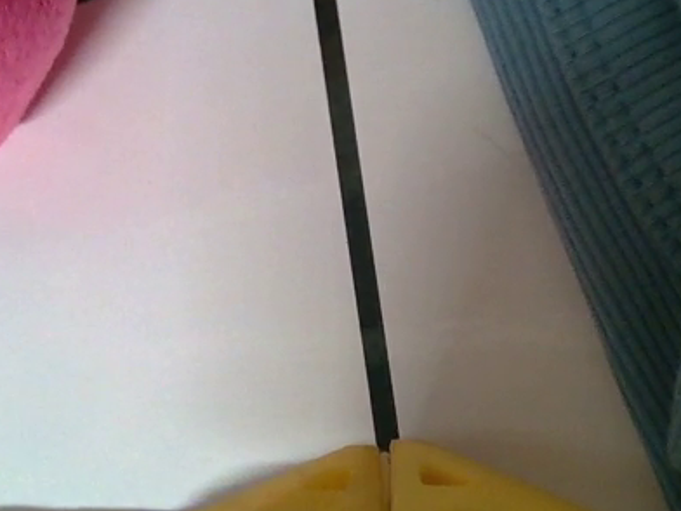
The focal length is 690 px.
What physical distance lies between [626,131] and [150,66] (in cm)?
7.7

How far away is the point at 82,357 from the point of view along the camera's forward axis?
0.125 meters

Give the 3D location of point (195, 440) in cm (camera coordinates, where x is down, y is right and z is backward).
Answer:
(3.1, -2.4, -11.6)

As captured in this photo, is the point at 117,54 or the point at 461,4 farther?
the point at 117,54

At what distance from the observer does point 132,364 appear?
12.0 centimetres

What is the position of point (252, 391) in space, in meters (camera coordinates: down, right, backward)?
(0.022, -0.014, -0.111)

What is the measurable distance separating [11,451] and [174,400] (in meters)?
0.040

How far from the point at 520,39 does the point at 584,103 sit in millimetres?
13

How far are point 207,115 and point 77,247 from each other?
36 millimetres

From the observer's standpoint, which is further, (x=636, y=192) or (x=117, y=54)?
(x=117, y=54)

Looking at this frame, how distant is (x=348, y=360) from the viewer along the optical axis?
0.103 meters

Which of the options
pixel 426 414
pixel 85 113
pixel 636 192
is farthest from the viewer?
pixel 85 113

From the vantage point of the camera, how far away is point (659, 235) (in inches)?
3.04

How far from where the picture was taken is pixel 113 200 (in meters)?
0.120

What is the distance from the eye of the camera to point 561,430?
9.1 cm

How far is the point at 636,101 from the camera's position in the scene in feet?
0.250

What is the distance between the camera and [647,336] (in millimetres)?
81

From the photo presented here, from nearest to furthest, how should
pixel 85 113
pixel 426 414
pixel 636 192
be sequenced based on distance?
pixel 636 192 < pixel 426 414 < pixel 85 113

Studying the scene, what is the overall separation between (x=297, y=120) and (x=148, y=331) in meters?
0.045

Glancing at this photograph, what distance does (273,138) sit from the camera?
0.106 m

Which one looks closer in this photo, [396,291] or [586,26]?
[586,26]

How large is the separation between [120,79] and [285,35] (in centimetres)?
3.2

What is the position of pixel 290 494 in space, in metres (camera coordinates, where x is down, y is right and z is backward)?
(0.026, -0.005, -0.076)
